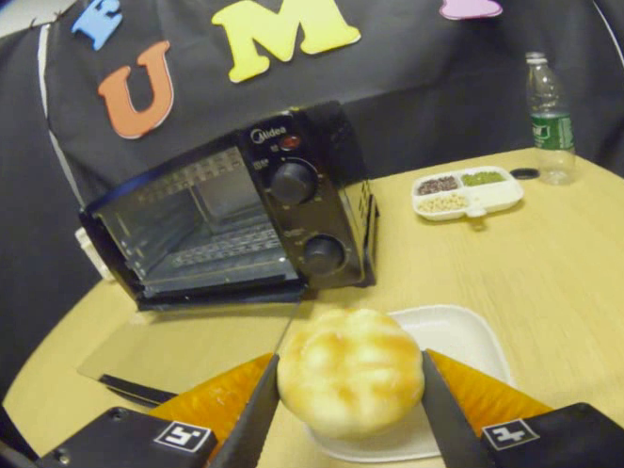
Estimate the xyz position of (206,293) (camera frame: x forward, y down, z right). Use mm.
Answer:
(363, 84, -135)

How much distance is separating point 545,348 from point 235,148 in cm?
30.8

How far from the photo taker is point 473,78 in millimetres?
563

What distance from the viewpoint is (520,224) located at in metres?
0.306

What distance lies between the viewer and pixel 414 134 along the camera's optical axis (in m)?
0.662

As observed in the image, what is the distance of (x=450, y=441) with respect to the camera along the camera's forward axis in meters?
0.071

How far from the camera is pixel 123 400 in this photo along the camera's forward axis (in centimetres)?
23.8

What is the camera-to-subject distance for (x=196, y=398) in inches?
3.73

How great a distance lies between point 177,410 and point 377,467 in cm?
13.2

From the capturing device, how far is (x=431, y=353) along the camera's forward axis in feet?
0.429

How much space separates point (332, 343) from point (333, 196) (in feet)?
0.488

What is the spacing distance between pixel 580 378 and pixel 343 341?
0.173 meters

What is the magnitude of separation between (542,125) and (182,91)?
0.815 meters

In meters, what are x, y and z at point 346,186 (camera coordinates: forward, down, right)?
(0.286, -0.051, 0.033)

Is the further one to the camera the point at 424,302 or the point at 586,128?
the point at 586,128

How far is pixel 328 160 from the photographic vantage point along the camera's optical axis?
0.241m

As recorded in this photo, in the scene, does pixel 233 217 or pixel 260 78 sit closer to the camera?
pixel 233 217

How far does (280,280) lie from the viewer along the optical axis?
32.1cm

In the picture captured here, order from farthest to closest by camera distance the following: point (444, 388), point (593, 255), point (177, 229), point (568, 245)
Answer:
point (177, 229), point (568, 245), point (593, 255), point (444, 388)

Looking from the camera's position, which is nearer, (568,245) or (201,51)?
(568,245)

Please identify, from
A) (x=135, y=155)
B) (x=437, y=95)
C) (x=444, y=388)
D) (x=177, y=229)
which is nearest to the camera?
(x=444, y=388)

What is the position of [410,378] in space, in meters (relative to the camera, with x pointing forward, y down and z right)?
(0.110, 0.069, 0.040)

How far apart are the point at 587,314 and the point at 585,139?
0.755 metres
